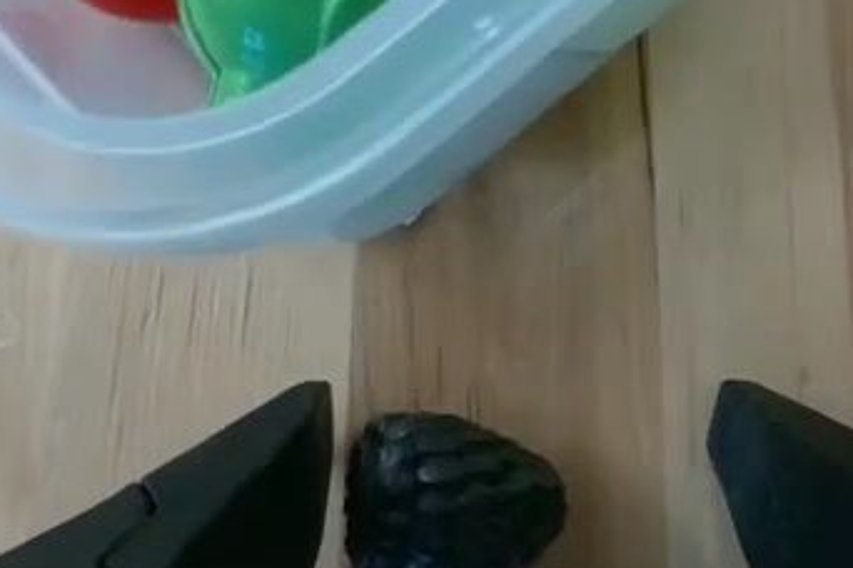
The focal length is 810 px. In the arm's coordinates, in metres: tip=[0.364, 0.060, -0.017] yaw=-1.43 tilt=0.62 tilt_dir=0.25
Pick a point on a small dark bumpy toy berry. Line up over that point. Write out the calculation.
Small dark bumpy toy berry: pixel (455, 497)
Going straight down, the gripper lands at: (544, 425)
Error right in the image ≈ -0.010 m
Error up in the image ≈ -0.010 m
Image right, in the arm's axes = (cos(yaw), sin(yaw)) = (cos(-1.43), sin(-1.43)) = (0.140, -0.990)
Image up, in the arm's axes = (-sin(yaw), cos(yaw)) = (0.990, 0.140)
Move = error right * image right + error up * image up = -0.010 * (0.140, -0.990) + (-0.010) * (0.990, 0.140) = (-0.011, 0.009) m
New position = tip + move = (0.364, 0.060) + (-0.011, 0.009) = (0.353, 0.069) m
Distance to move = sqrt((-0.011)^2 + 0.009^2) = 0.014 m
Lined up to begin with (within 0.02 m)? 0.014 < 0.02, so yes
